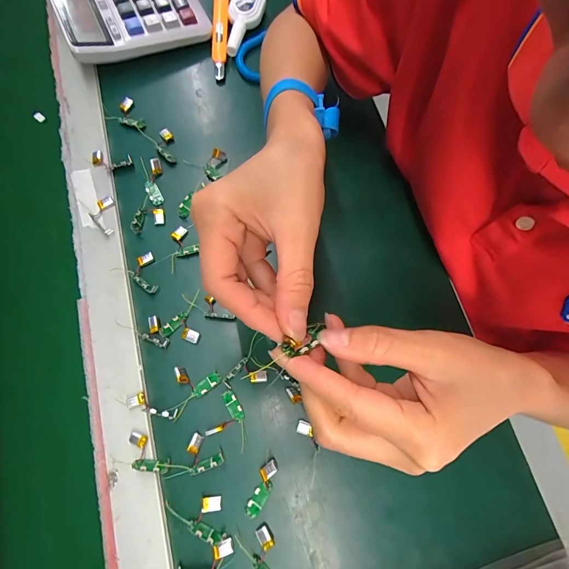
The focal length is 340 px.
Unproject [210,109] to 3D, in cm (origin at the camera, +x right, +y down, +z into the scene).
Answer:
(-8.3, -19.6, 38.3)

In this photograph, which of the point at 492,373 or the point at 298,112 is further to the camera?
the point at 298,112

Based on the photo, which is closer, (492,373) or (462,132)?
(492,373)

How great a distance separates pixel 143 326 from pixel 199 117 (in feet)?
0.776

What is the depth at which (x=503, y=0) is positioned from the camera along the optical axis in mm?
198

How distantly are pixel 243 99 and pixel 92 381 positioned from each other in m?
0.334

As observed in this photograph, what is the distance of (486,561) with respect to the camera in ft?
0.892

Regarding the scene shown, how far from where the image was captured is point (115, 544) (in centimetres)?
26.8

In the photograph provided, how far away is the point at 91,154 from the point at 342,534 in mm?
428

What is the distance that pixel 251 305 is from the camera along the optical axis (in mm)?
174

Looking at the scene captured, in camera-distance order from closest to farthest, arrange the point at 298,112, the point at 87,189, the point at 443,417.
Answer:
1. the point at 443,417
2. the point at 298,112
3. the point at 87,189

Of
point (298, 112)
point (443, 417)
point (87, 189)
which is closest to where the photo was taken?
point (443, 417)

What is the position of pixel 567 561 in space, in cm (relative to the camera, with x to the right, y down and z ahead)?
(21.0, 20.5, 25.3)

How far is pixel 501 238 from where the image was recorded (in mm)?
285

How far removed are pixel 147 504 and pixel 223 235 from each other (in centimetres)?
23.8

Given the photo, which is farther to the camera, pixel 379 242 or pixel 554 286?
pixel 379 242

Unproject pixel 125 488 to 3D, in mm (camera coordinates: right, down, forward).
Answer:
(-130, 166, 278)

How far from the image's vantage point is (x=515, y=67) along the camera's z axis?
7.95 inches

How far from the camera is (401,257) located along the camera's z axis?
34.1cm

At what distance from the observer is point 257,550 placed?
26.7cm

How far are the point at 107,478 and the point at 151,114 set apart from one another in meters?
0.359

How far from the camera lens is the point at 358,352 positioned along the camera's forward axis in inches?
6.70

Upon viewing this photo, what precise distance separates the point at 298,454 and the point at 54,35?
525mm
